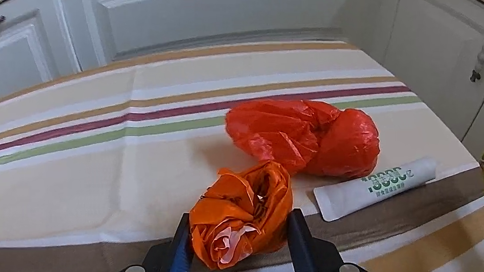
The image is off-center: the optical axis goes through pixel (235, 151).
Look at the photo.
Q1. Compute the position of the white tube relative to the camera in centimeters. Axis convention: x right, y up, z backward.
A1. (8.5, -2.2, -15.8)

